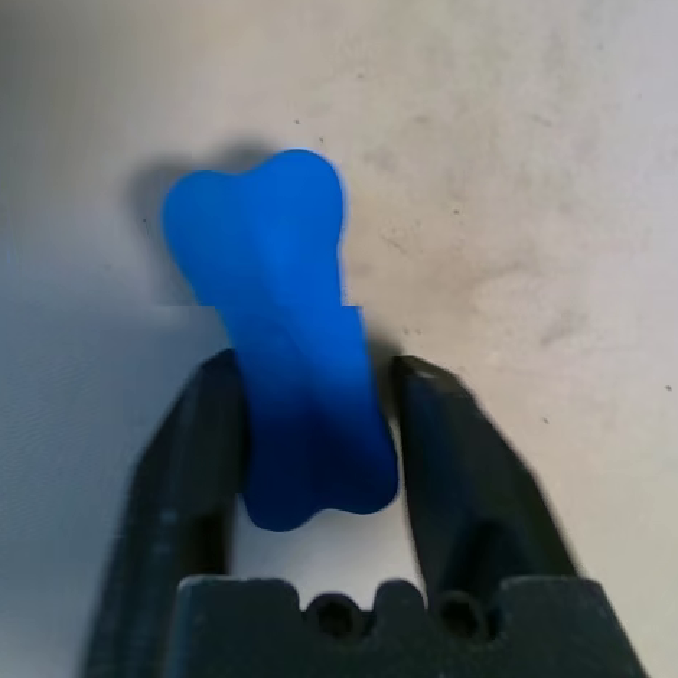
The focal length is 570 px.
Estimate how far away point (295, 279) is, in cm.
10.2
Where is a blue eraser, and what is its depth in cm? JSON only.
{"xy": [253, 237], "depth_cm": 10.1}
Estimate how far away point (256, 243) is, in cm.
10.1
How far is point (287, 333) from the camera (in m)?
0.104
